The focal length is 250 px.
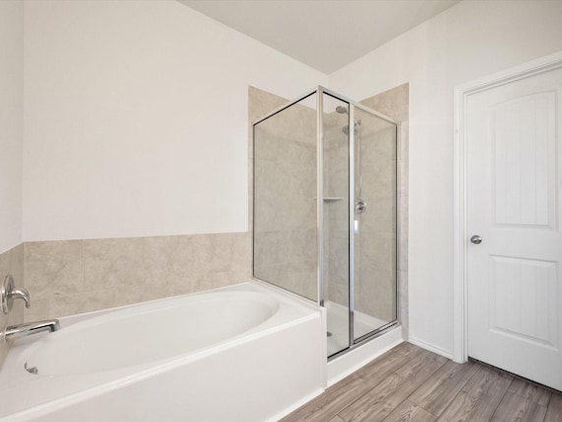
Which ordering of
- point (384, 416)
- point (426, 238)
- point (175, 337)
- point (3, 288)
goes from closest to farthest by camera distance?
point (3, 288), point (384, 416), point (175, 337), point (426, 238)

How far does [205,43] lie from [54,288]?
195 cm

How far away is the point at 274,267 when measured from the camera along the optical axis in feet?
7.13

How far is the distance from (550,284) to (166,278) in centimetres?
243

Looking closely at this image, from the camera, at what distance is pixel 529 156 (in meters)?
1.56

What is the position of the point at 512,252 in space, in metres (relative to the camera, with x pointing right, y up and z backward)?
(1.52, -0.27, -1.64)

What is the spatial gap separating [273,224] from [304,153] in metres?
0.67

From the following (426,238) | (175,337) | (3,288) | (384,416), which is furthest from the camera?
(426,238)

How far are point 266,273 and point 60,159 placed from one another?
1.57 meters

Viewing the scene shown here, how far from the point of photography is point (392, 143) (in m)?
2.20

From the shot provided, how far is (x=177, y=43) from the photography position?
6.06ft

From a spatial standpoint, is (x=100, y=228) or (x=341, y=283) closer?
(x=100, y=228)

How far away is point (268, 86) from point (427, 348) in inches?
102

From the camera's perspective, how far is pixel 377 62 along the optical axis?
234cm

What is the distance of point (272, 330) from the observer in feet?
4.35

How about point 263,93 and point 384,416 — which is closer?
point 384,416

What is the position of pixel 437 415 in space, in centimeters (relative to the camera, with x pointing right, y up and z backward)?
(84, -110, -134)

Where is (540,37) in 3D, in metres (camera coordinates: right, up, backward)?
(1.55, 1.04, -1.49)

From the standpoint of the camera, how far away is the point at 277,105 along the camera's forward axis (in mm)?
2384

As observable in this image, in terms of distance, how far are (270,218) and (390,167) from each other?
1.15 m

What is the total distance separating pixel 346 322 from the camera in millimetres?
1879

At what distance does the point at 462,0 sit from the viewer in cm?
180
